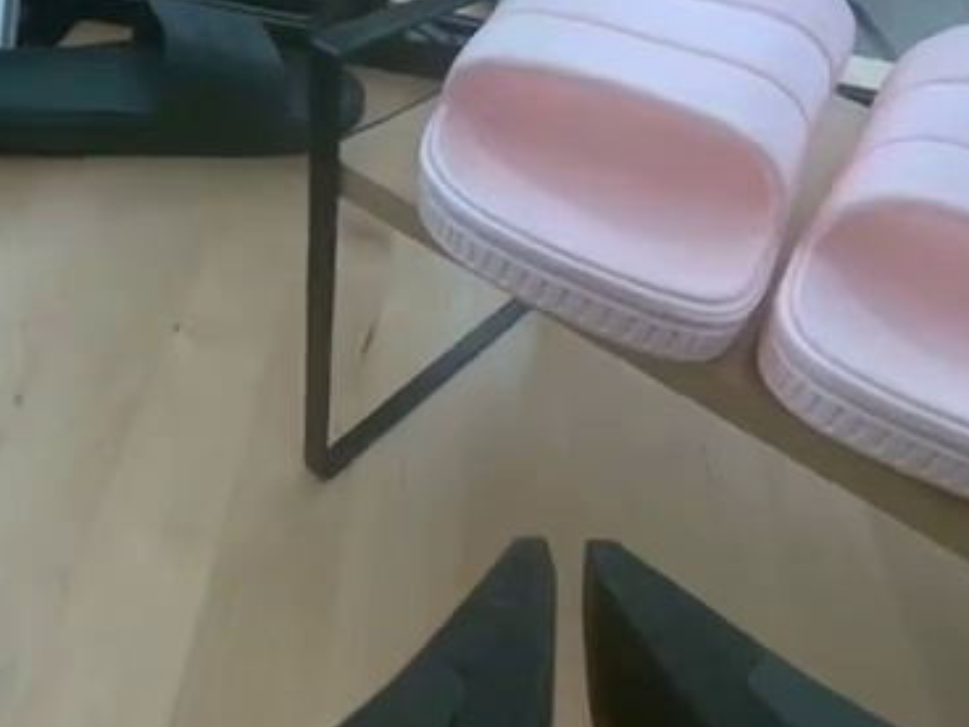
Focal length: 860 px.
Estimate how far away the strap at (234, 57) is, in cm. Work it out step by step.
Actual span ≈ 7.1 cm
Opposite edges: (155, 49), (283, 62)
Span in pixels = √((283 - 155)² + (62 - 49)²) = 129 px
Distance = focal length × actual span / span in pixels = 860 × 7.1 / 129 = 47.3 cm
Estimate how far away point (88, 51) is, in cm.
48.2
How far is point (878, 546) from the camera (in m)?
0.380
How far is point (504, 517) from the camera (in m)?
0.352
